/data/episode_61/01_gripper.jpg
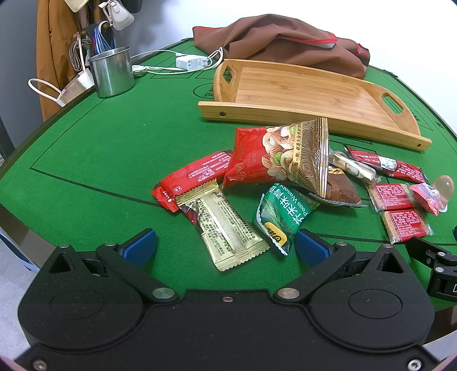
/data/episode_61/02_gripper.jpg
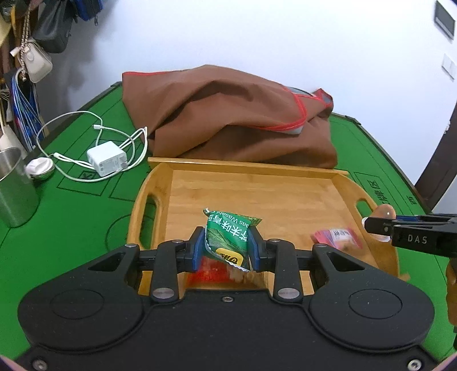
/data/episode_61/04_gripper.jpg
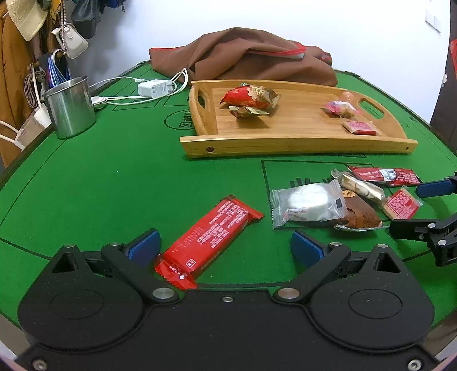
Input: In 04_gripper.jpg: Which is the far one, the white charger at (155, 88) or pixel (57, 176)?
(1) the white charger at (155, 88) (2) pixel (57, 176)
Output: 1
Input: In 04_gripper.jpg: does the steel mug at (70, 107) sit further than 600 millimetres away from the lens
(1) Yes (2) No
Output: 2
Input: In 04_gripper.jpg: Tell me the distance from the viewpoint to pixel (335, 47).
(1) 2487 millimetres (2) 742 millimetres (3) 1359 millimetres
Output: 2
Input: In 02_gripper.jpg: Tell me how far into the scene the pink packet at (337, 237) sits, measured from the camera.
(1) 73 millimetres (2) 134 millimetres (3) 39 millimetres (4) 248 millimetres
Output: 4
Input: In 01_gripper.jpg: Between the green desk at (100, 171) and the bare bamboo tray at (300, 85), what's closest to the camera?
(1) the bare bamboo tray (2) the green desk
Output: 2
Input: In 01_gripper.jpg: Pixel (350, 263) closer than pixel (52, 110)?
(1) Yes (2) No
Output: 1
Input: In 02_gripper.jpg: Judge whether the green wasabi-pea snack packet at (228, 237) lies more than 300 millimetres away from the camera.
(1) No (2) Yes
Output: 1
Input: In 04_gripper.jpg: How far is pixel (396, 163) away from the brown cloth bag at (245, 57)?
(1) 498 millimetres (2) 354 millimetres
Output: 2
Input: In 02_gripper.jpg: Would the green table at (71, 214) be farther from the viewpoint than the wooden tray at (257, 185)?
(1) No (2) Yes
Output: 1
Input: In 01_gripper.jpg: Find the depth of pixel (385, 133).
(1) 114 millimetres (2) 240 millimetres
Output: 2
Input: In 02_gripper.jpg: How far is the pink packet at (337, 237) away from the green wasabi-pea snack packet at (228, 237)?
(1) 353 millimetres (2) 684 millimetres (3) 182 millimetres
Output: 3
